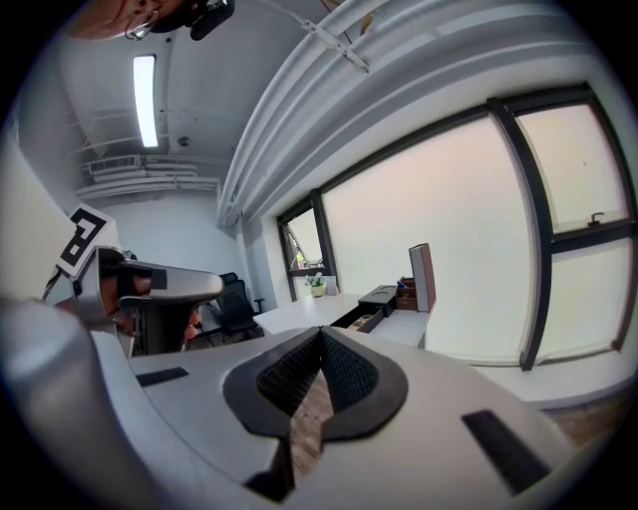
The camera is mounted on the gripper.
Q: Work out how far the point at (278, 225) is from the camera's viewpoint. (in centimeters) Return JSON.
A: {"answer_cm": 221}
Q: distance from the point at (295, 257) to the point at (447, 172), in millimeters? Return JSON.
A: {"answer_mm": 2016}
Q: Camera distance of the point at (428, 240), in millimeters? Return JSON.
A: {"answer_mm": 898}
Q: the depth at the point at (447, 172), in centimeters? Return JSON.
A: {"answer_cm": 73}
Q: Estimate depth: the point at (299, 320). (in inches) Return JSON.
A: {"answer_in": 30}
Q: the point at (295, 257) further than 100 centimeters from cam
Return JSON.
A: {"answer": true}
